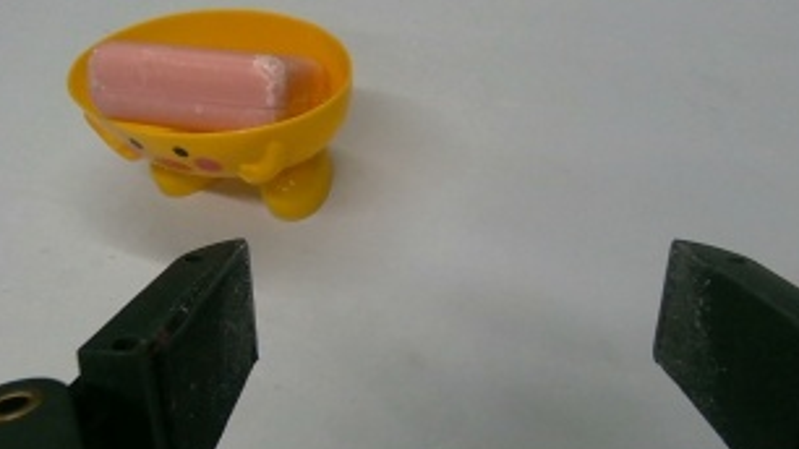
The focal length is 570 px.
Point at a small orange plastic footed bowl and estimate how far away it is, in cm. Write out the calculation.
Pixel: (298, 189)
Endpoints: (185, 194), (226, 10)
Apparent size = √((226 - 185)² + (194 - 10)²) = 189 px
Actual size ≈ 8.3 cm
Distance from the camera = focal length × actual size / apparent size = 570 × 8.3 / 189 = 25.0 cm
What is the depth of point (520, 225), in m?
0.223
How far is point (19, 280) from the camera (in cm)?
24.7
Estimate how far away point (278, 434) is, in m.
0.189
